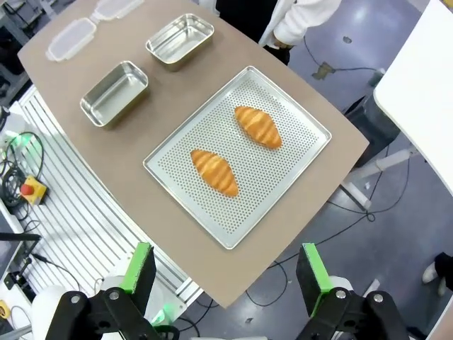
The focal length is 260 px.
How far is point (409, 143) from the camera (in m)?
1.630
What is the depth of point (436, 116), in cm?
70.8
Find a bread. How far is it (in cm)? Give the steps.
Pixel: (214, 169)
Opposite edges: (195, 150), (238, 193)
Size in the image = sqrt((238 - 195)^2 + (193 - 150)^2) = 61 px
Actual size: about 14.5 cm
Depth = focal length * actual size / size in the image = 260 * 14.5 / 61 = 61.8 cm
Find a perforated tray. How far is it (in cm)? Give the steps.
Pixel: (265, 171)
Opposite edges: (197, 110), (281, 195)
Size in the image = sqrt((281 - 197)^2 + (195 - 110)^2) = 120 px
Actual size: about 30.8 cm
Depth = focal length * actual size / size in the image = 260 * 30.8 / 120 = 66.7 cm
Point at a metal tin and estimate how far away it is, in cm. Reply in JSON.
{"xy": [181, 39], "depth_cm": 70.9}
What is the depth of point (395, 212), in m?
1.524
